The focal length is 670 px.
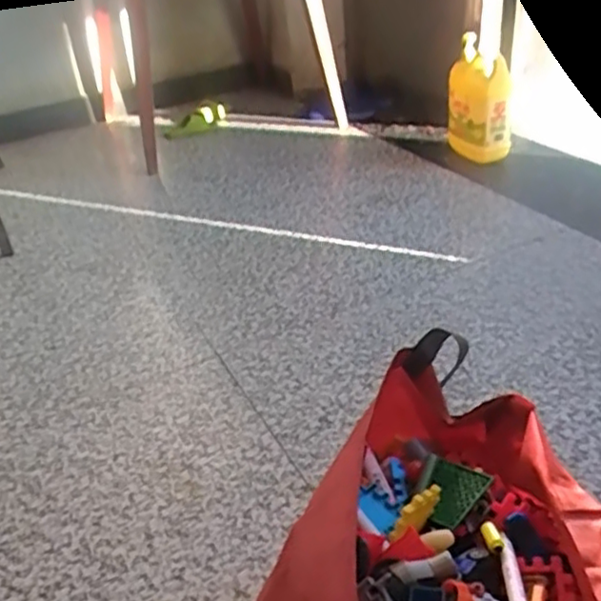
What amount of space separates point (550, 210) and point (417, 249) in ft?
1.085

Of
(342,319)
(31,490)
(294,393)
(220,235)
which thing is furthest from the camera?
(220,235)

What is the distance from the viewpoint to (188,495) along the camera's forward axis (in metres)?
0.890

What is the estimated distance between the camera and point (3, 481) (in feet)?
3.107

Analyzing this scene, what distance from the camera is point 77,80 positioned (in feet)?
6.805

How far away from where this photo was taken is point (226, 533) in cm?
82.9

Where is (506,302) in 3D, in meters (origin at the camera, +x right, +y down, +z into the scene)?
(0.368, 0.003, 1.195)

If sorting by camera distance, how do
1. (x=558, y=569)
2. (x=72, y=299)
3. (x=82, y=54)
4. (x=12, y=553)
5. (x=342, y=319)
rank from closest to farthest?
(x=558, y=569)
(x=12, y=553)
(x=342, y=319)
(x=72, y=299)
(x=82, y=54)

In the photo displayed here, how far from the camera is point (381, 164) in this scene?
1744 mm

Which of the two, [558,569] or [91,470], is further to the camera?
[91,470]

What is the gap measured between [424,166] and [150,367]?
3.143 ft

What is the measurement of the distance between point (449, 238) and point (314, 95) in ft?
2.895

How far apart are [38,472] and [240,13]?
1700mm

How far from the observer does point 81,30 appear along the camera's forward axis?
1.847 metres

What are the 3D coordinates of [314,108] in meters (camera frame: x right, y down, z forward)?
(0.045, -0.605, 2.091)

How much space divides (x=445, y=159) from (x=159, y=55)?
855 mm

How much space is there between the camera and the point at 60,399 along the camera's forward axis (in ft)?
3.575

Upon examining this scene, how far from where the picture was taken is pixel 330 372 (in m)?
1.066

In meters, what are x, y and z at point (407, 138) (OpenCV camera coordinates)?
(0.307, -0.466, 1.916)

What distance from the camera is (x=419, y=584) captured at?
487 mm

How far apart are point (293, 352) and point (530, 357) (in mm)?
381

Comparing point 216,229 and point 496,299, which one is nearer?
point 496,299

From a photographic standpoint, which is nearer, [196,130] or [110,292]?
[110,292]
